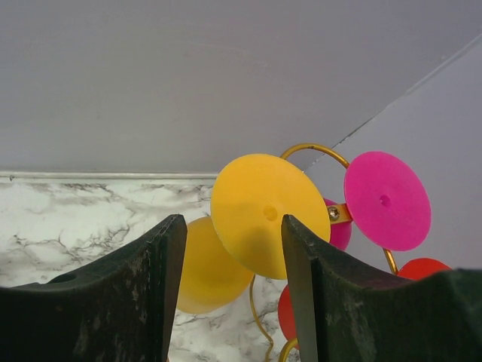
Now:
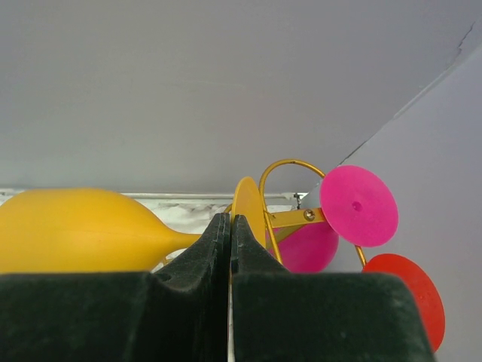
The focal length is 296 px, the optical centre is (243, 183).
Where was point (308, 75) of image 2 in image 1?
[322, 40]
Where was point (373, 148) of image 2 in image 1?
[380, 126]
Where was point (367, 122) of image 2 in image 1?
[377, 98]
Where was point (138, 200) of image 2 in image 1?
[119, 182]
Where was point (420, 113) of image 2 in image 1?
[438, 89]
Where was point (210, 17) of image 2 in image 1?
out of view
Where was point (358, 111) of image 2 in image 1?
[370, 85]
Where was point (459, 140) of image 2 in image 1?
out of view
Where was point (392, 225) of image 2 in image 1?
[425, 224]
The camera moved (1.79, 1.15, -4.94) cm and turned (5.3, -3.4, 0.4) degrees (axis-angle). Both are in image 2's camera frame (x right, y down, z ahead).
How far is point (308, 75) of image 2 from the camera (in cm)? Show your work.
Same point in image 1: (322, 40)
Lens distortion: small
Without the rotation = (322, 40) rotated by (-5.3, 3.4, -0.4) degrees = (337, 70)
Disparity in x = 337 - 308 = 29 px
Pixels from centre = 337 - 243 = 94 px
Depth = (focal length * move right - pixels from centre * move ahead) / disparity = (296 * 1.79 - 94 * (-4.94)) / 29 = (529.84 - (-464.36)) / 29 = 994.2 / 29 = 34.3 cm
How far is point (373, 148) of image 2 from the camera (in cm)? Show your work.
Same point in image 1: (380, 126)
Lens distortion: small
Without the rotation = (380, 126) rotated by (-5.3, 3.4, -0.4) degrees = (400, 152)
Disparity in x = 400 - 373 = 27 px
Pixels from centre = 400 - 243 = 157 px
Depth = (focal length * move right - pixels from centre * move ahead) / disparity = (296 * 1.79 - 157 * (-4.94)) / 27 = (529.84 - (-775.58)) / 27 = 1305.42 / 27 = 48.3 cm
